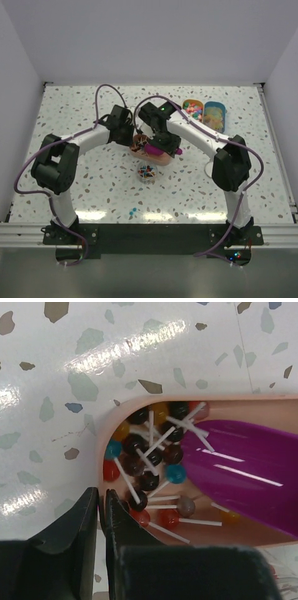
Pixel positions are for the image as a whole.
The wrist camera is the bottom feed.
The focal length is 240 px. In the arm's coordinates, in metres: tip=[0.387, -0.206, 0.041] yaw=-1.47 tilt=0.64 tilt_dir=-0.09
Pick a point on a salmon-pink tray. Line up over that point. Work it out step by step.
Salmon-pink tray: at (104, 435)
Going straight down, the gripper lands at: (97, 478)
Error right in the picture ≈ 0.002 m
Error up in the picture ≈ 0.034 m
Picture right, in the arm's axes = (cos(yaw), sin(yaw)) = (cos(-1.47), sin(-1.47)) = (0.101, -0.995)
Picture up, in the arm's axes = (-sin(yaw), cos(yaw)) = (0.995, 0.101)
Move = error right × picture right + error up × picture up = 0.002 × (0.101, -0.995) + 0.034 × (0.995, 0.101) = (0.034, 0.001) m
Target = tip + move = (0.387, -0.206) + (0.034, 0.001) = (0.421, -0.205) m
Length of the move = √(0.034² + 0.001²) = 0.034 m
Lined up before the move (within 0.02 m)? 0.034 ≥ 0.02, so no
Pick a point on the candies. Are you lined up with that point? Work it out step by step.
Candies: at (151, 459)
Going straight down, the gripper lands at: (97, 478)
Error right in the picture ≈ 0.034 m
Error up in the picture ≈ 0.018 m
Picture right, in the arm's axes = (cos(yaw), sin(yaw)) = (cos(-1.47), sin(-1.47)) = (0.101, -0.995)
Picture up, in the arm's axes = (-sin(yaw), cos(yaw)) = (0.995, 0.101)
Move = error right × picture right + error up × picture up = 0.034 × (0.101, -0.995) + 0.018 × (0.995, 0.101) = (0.021, -0.032) m
Target = tip + move = (0.387, -0.206) + (0.021, -0.032) = (0.408, -0.238) m
Length of the move = √(0.021² + (-0.032)²) = 0.038 m
Lined up (within 0.02 m)? 0.038 ≥ 0.02, so no
